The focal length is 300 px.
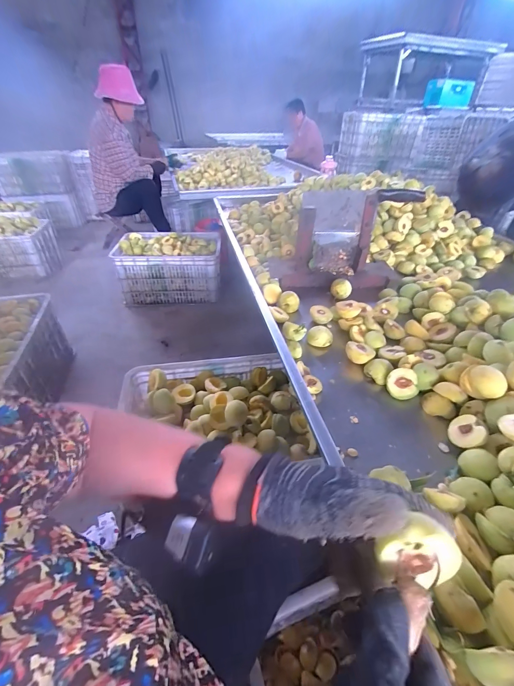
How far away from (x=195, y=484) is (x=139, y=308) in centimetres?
141.9

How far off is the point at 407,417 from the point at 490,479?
153 mm

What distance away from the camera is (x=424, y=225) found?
115.8 centimetres

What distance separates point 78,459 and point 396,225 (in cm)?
119.8

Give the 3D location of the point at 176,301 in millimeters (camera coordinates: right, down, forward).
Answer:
(-409, -210, 1551)

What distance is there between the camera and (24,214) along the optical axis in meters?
1.86

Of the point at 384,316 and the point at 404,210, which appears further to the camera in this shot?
the point at 404,210

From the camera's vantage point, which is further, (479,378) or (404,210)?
(404,210)

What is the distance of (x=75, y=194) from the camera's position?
2232 mm

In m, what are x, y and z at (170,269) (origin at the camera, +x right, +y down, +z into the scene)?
(-0.410, -0.346, 1.434)

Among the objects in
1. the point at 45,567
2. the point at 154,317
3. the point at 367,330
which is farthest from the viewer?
the point at 154,317

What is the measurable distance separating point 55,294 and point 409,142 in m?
2.54

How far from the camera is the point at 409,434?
1.802 ft

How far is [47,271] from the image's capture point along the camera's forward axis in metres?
1.72

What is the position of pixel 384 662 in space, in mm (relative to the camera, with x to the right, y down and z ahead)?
(77, 192, 183)

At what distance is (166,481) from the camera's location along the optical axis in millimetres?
278

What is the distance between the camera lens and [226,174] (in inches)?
72.89

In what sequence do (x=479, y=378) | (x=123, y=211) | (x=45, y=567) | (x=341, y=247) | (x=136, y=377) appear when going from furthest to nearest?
(x=123, y=211) > (x=341, y=247) > (x=136, y=377) > (x=479, y=378) > (x=45, y=567)

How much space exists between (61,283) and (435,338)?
5.980 ft

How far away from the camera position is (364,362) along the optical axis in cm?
66.1

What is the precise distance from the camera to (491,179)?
1.35 m

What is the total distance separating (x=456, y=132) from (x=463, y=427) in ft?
6.19

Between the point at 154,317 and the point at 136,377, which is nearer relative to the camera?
the point at 136,377
